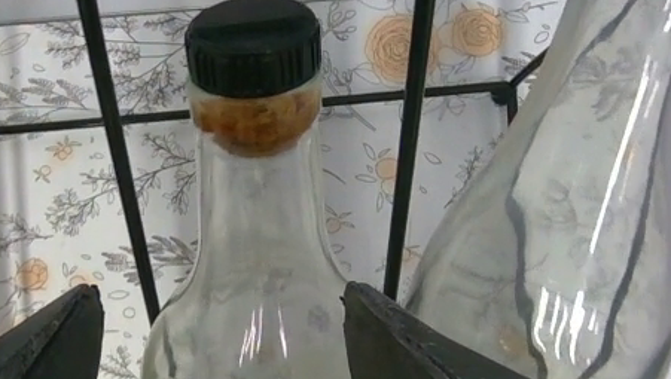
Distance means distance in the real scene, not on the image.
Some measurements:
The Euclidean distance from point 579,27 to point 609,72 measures 12 mm.
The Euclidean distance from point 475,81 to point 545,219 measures 198 mm.
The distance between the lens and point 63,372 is 106 mm.
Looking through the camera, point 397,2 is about 364 mm away.
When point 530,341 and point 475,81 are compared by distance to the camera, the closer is point 530,341.
